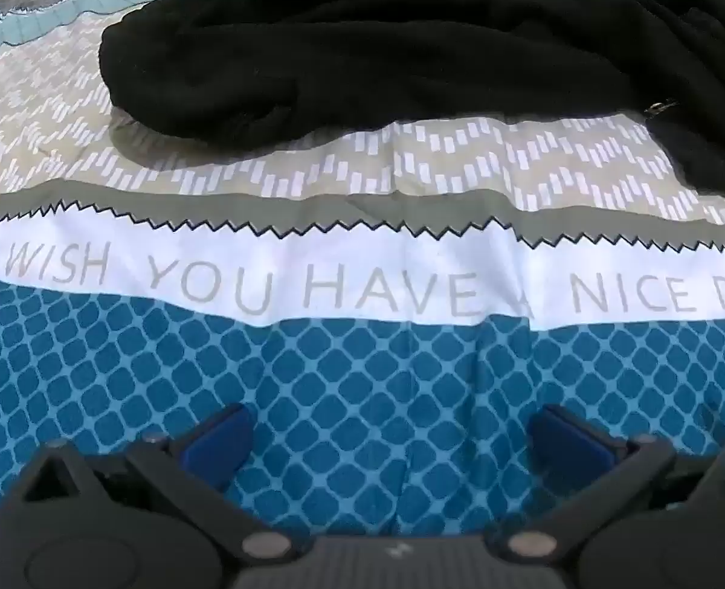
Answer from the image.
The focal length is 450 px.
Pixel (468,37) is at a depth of 19 cm.
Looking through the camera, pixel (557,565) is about 5 cm away.
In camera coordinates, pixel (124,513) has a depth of 6 cm.
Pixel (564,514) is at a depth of 6 cm.
